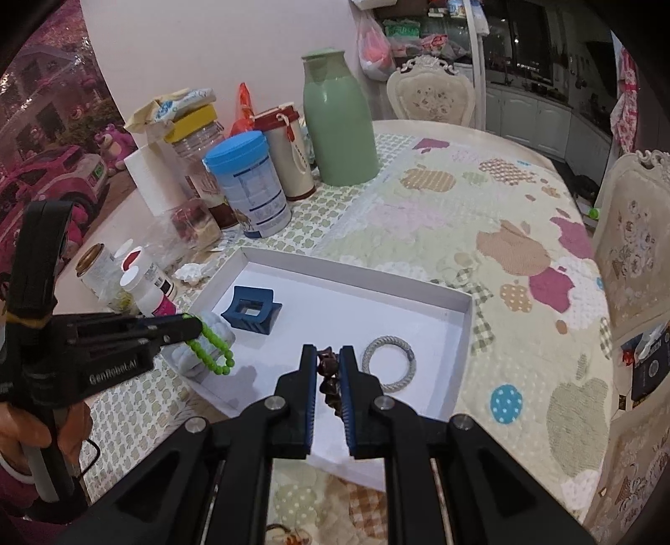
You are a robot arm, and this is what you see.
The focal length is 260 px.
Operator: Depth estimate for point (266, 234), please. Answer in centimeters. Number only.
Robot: 43.9
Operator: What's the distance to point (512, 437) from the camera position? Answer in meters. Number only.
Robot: 0.165
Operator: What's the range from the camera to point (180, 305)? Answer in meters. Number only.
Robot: 0.383
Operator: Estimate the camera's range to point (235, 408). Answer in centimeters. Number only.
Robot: 25.4
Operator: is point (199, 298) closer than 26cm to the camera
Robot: No
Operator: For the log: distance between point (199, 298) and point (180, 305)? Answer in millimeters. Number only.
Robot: 77
